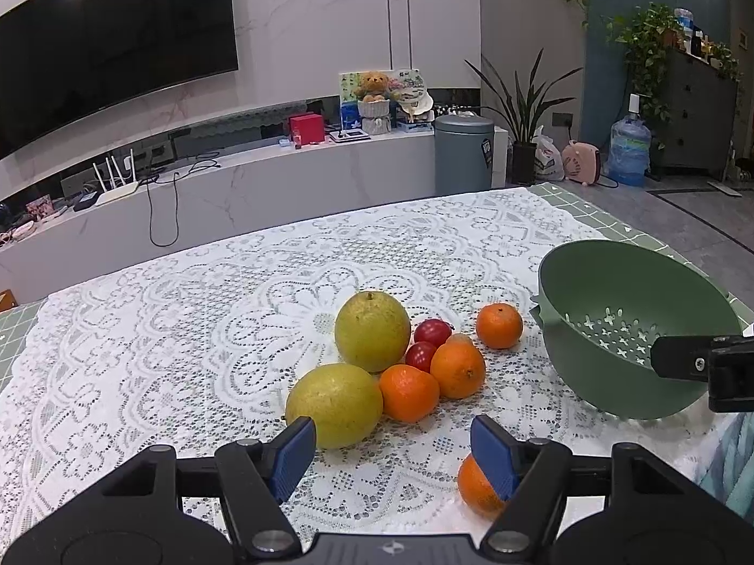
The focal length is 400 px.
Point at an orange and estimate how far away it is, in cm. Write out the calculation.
Location: (409, 390)
Opposite edges: (379, 383), (435, 406)
Size in pixels = √((435 − 379)² + (406 − 383)²) = 61 px
Real size ≈ 4.4 cm
Distance = focal length × real size ÷ size in pixels = 400 × 4.4 ÷ 61 = 28.9 cm
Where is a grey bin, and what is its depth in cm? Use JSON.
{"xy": [463, 140], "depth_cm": 145.0}
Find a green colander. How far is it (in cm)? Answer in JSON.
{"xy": [610, 298], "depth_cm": 38.1}
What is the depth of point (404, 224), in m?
0.588
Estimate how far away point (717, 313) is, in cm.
27.7
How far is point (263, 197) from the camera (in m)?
1.519
